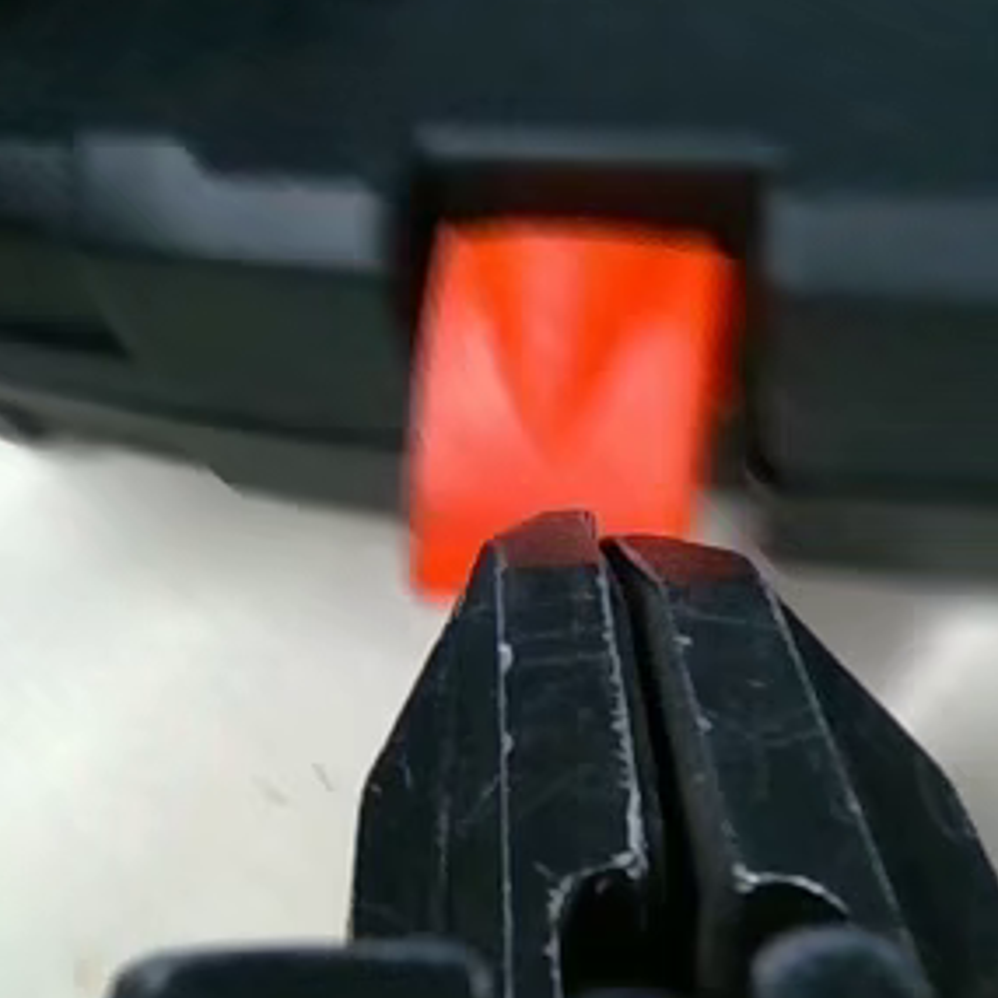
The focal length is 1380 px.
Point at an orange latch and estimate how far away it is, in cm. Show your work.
Position in the image: (572, 337)
Edges: (416, 395), (711, 430)
Size in the image = √((711 - 416)² + (430 - 395)²) = 297 px
Physical size ≈ 2.8 cm
Depth = focal length × physical size / size in the image = 1380 × 2.8 / 297 = 13.0 cm
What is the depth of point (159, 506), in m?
0.185
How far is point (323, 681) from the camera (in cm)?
16.7
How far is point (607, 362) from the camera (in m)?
0.126
